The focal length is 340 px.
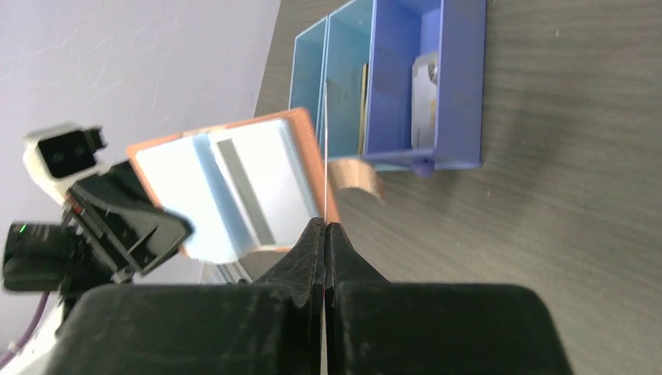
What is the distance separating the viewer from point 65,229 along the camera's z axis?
337 mm

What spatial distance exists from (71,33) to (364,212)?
1.824 ft

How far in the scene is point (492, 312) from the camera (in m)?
0.032

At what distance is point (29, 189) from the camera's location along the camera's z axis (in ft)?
1.905

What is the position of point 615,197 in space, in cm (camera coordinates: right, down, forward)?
(18.5, 0.6, 21.9)

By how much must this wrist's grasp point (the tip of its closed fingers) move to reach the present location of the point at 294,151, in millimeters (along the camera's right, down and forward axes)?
(-21, -40, 63)

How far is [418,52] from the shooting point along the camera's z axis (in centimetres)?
34.9

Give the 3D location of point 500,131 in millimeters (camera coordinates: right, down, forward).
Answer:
(141, -48, 284)

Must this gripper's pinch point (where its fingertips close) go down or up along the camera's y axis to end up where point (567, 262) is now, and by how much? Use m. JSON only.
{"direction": "down", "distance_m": 0.035}

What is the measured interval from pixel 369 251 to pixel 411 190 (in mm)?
91

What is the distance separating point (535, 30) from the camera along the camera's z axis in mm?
268

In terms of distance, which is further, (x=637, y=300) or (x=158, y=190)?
(x=158, y=190)

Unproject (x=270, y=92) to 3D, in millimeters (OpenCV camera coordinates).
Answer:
(-118, -181, 636)

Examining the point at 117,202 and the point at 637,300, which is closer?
the point at 637,300

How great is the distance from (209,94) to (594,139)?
64.8cm

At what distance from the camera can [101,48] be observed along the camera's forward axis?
56.7 centimetres

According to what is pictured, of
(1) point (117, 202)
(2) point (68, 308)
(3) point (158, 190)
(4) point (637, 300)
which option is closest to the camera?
(4) point (637, 300)

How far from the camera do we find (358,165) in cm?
21.6

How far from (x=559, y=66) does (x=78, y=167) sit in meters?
0.421

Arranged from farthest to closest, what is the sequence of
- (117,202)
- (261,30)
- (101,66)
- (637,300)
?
1. (261,30)
2. (101,66)
3. (117,202)
4. (637,300)

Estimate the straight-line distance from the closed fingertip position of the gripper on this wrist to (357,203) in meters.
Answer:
0.269

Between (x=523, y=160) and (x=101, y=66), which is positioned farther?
(x=101, y=66)

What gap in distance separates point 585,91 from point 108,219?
15.40 inches

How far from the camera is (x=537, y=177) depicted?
258 mm

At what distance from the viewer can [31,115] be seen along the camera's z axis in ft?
1.800

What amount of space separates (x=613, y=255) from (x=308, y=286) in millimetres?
236

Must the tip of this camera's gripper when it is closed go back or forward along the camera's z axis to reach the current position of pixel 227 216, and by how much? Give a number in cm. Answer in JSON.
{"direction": "forward", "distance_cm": 9.3}
